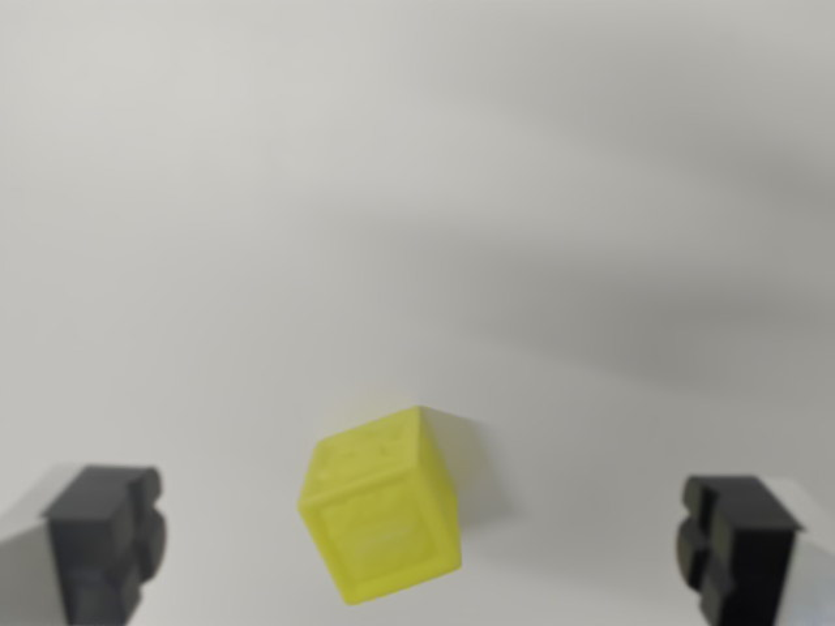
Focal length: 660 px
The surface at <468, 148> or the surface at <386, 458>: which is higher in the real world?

Of the surface at <468, 148> and the surface at <386, 458>, the surface at <386, 458> is higher.

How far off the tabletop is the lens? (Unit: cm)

The lens's height over the tabletop is 29.1 centimetres.

